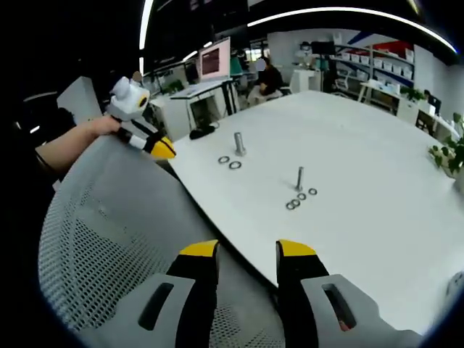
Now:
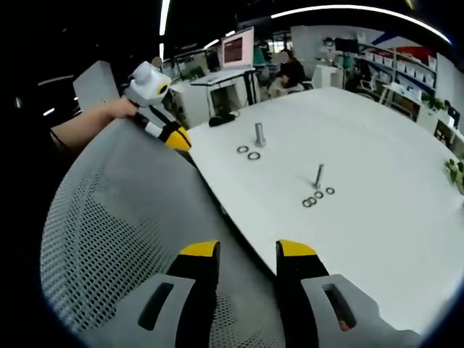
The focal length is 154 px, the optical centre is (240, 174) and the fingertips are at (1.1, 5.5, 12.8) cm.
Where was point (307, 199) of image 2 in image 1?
[291, 202]
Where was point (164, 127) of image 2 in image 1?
[148, 139]
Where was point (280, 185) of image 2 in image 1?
[263, 192]
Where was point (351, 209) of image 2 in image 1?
[336, 207]
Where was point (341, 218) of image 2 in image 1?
[327, 217]
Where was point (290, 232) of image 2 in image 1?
[280, 235]
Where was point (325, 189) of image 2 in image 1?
[307, 190]
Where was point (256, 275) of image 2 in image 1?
[251, 282]
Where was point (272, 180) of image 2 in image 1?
[255, 188]
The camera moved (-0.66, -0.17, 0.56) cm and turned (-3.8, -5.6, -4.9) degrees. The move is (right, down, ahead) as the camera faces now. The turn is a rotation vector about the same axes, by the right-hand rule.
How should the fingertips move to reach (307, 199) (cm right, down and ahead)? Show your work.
Match in image 1: (291, 202)
Lens distortion: small
Corrected for the turn = (291, 202) rotated by (3.8, 5.6, 4.9) degrees = (305, 197)
Disparity in x = 305 − 307 = -2 px, too small to triangulate
Depth by eye ≈ 28.0 cm
Right of the camera ≈ 13.3 cm
Down from the camera ≈ 4.9 cm
Offset = (right, down, depth) − fingertips = (13.3, 4.9, 28.0) − (1.1, 5.5, 12.8) = (12.2, -0.6, 15.2) cm
Would closing now pinch that exact spot? no
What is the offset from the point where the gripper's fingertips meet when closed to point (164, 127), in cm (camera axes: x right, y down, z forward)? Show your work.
Match in image 1: (148, 139)
Lens distortion: too large to triangulate
Depth by eye ≈ 27.0 cm
Right of the camera ≈ -15.1 cm
Down from the camera ≈ -9.3 cm
Offset = (right, down, depth) − fingertips = (-15.1, -9.3, 27.0) − (1.1, 5.5, 12.8) = (-16.2, -14.8, 14.2) cm
Would closing now pinch that exact spot? no
